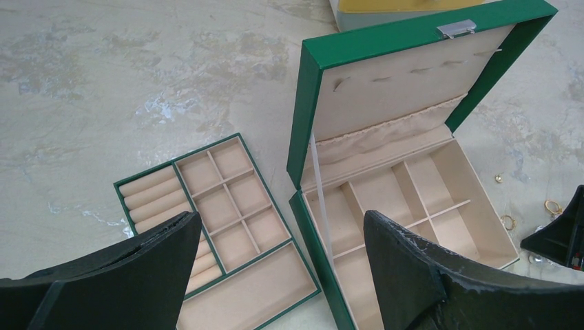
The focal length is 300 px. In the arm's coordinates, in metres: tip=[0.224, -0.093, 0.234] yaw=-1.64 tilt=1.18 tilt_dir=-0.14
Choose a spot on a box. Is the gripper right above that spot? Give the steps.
Box: at (396, 78)
Spot straight below the gripper: (258, 249)
Offset right in the picture ≈ 0.107 m
Offset up in the picture ≈ 0.136 m
Picture right, in the arm's axes = (cos(yaw), sin(yaw)) = (cos(-1.64), sin(-1.64)) = (-0.069, -0.998)
Picture up, in the arm's axes = (-sin(yaw), cos(yaw)) = (0.998, -0.069)
Move = offset right × picture right + offset up × picture up = 0.107 × (-0.069, -0.998) + 0.136 × (0.998, -0.069) = (0.128, -0.116) m
Goal = tip + move = (0.224, -0.093) + (0.128, -0.116) = (0.352, -0.209) m
Length of the move = √(0.128² + (-0.116)²) = 0.173 m
Lined up (within 0.02 m)? 0.173 ≥ 0.02, so no
